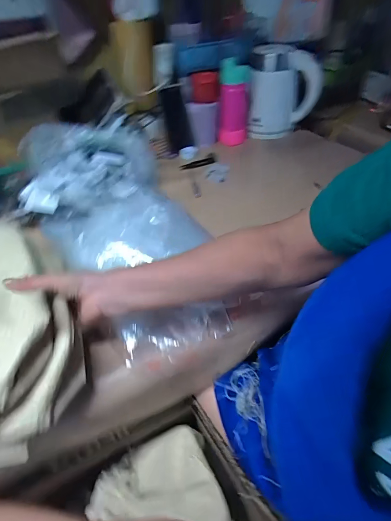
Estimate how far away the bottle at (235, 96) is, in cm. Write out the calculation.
Edge pixels: (234, 57), (232, 146)
Real span ≈ 24.8 cm
Span in the image = sqrt((234 - 232)^2 + (146 - 57)^2) = 89 px
Focal length ≈ 300 px
Depth = focal length * real span / span in the image = 300 * 24.8 / 89 = 83.6 cm
